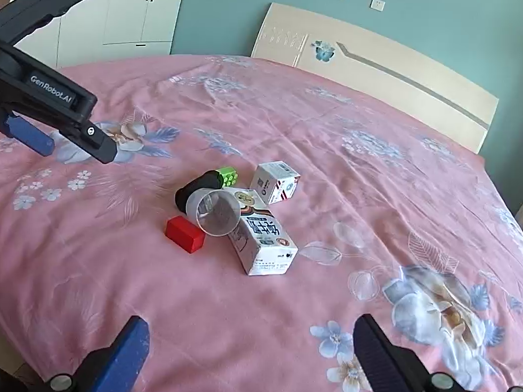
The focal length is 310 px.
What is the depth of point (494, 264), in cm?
48.5
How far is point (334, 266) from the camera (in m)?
0.36
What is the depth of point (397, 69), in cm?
162.6
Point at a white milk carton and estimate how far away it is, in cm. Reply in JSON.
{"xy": [273, 181], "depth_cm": 42.2}
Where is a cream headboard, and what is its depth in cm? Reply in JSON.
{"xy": [357, 58], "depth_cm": 170.8}
